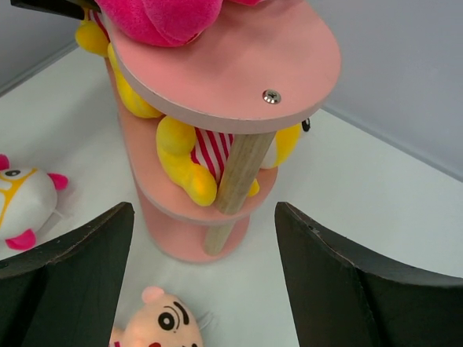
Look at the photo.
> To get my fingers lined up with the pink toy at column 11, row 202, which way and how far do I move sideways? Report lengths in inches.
Just about 10.9 in left.
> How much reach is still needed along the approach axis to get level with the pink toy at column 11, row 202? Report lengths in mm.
Around 156 mm to go.
